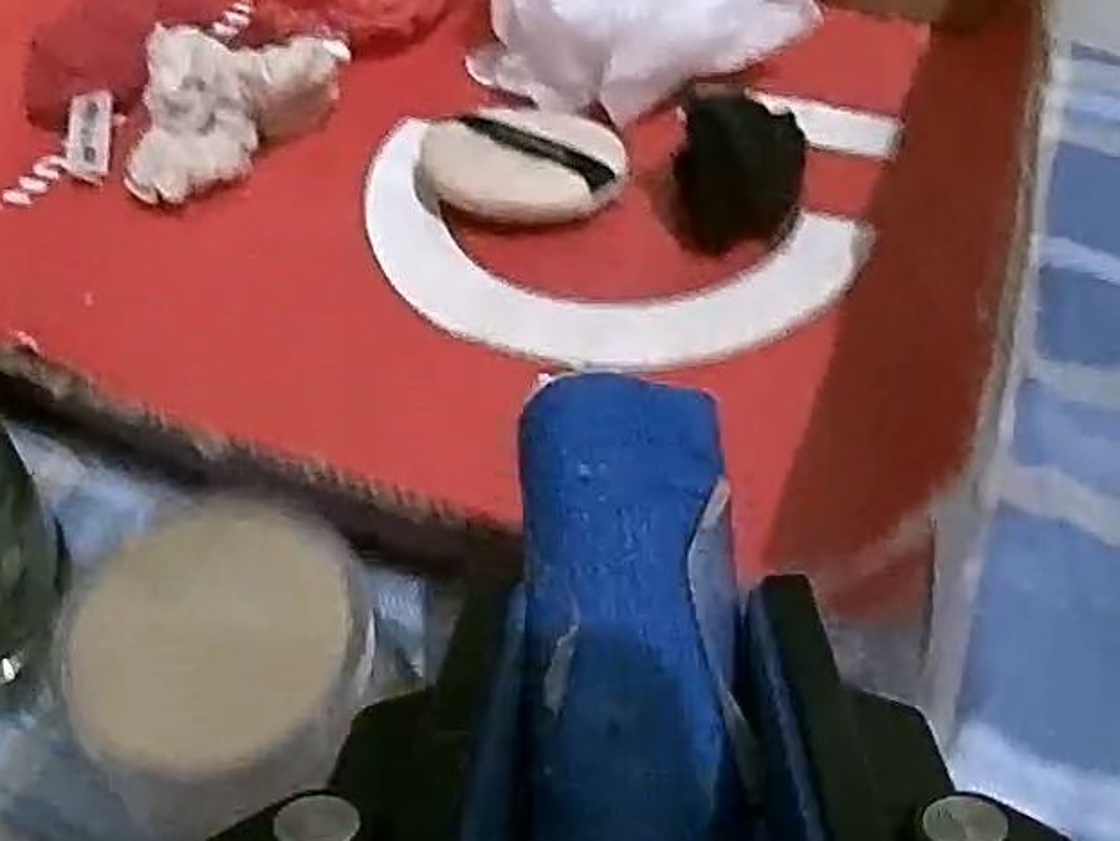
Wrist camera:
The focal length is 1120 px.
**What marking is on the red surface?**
It has a thick white curved marking that looks like part of a large letter.

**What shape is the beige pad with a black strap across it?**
A flattened oval

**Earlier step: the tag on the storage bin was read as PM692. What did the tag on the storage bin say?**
The storage bin's tag said PM692.

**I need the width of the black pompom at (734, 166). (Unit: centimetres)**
3.3 cm

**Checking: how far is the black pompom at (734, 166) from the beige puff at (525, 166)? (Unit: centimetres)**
5.5 cm

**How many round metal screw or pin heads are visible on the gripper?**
Two

